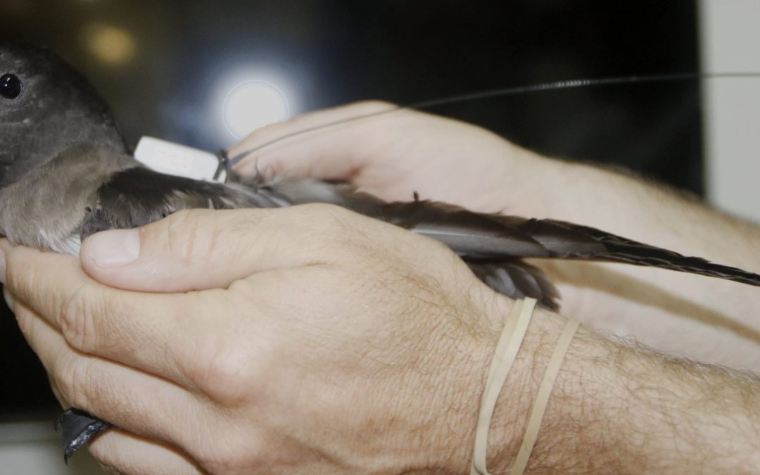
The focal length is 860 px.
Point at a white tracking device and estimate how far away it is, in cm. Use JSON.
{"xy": [179, 160], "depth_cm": 21.9}
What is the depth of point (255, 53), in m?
0.28
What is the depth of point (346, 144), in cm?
24.8
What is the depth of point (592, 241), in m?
0.18
